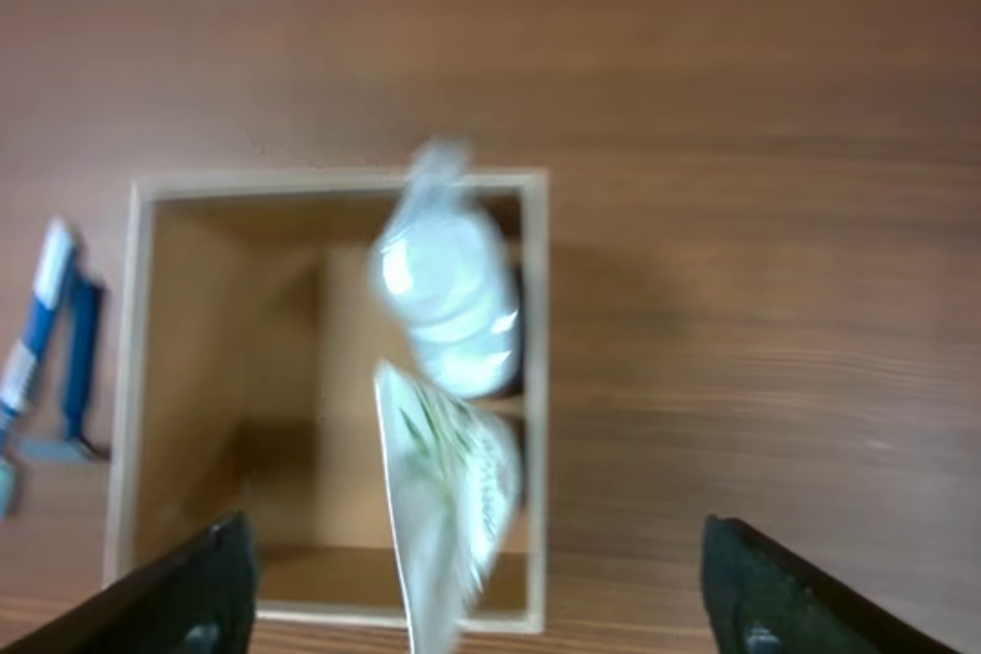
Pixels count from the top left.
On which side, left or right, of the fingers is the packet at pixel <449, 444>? left
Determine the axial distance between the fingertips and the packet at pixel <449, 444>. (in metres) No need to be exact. about 0.07 metres
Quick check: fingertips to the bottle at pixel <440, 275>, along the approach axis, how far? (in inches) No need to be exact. about 4 inches
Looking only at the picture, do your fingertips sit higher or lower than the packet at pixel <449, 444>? lower
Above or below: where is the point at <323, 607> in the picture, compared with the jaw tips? below
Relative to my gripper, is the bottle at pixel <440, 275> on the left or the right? left
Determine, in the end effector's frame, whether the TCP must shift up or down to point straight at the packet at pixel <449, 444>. down
